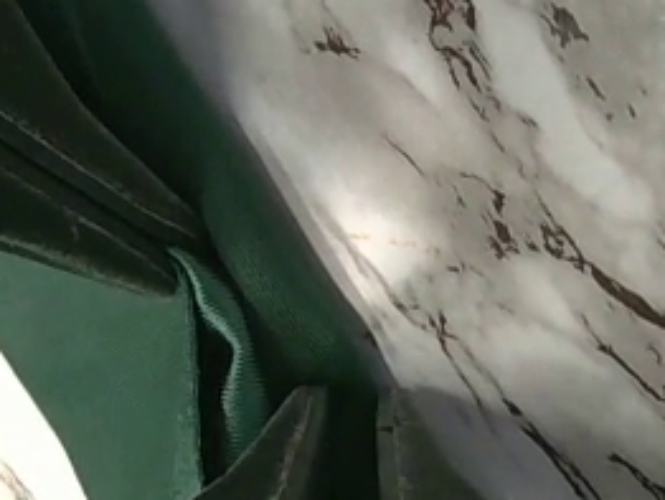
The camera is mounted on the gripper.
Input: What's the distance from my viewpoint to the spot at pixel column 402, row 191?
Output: It's roughly 13.6 cm from the lens.
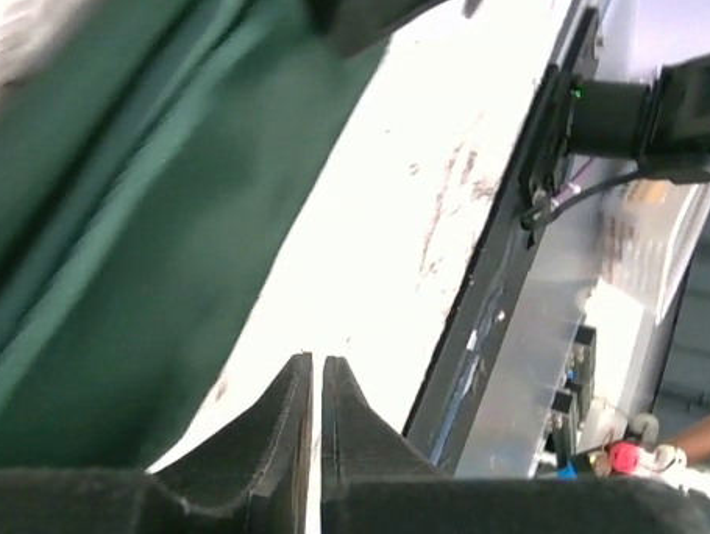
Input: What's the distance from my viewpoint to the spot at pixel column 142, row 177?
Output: It's roughly 13.6 cm from the lens.
